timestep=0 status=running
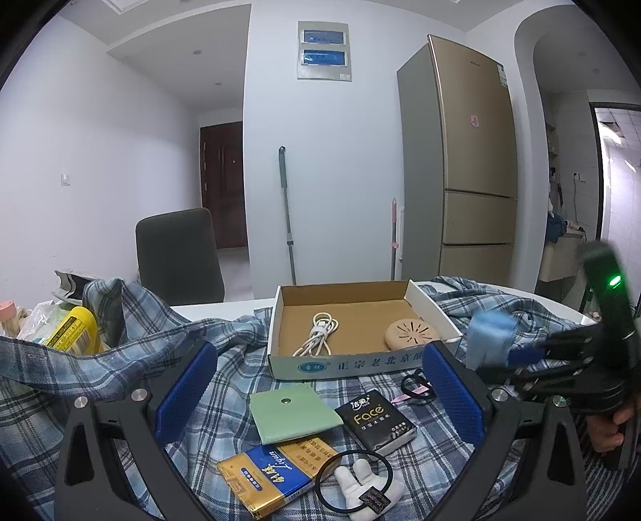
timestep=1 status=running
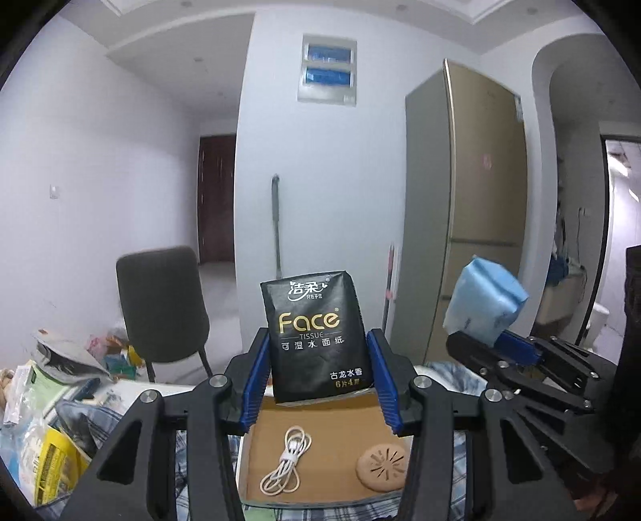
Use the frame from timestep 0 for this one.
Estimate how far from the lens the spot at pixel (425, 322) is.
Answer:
Roughly 0.345 m.
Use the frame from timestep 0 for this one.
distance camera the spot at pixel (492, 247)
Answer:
1.043 m.
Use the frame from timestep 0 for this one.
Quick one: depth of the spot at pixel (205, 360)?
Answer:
Roughly 0.092 m.
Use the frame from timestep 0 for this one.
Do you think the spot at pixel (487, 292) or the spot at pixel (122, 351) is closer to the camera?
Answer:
The spot at pixel (122, 351) is the nearer one.
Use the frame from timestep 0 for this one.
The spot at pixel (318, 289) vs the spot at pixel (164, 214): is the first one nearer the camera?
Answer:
yes
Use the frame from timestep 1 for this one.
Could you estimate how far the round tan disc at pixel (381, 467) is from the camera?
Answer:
Somewhere near 0.247 m.
